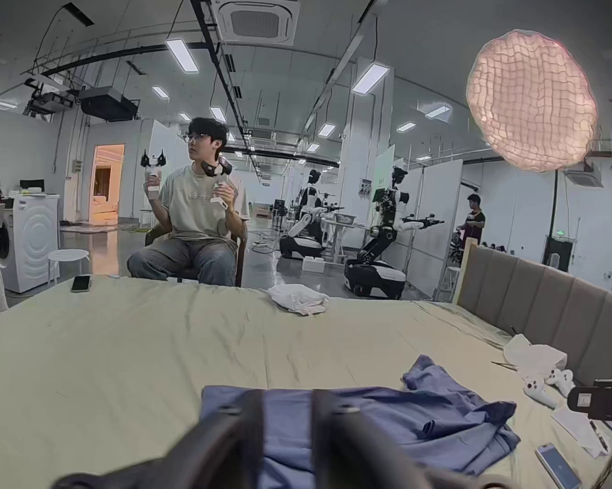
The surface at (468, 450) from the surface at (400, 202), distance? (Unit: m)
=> 2.62 m
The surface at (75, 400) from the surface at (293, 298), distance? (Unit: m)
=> 0.75 m
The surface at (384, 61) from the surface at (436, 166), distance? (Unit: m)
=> 4.04 m
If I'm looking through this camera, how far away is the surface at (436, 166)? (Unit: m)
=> 3.16 m
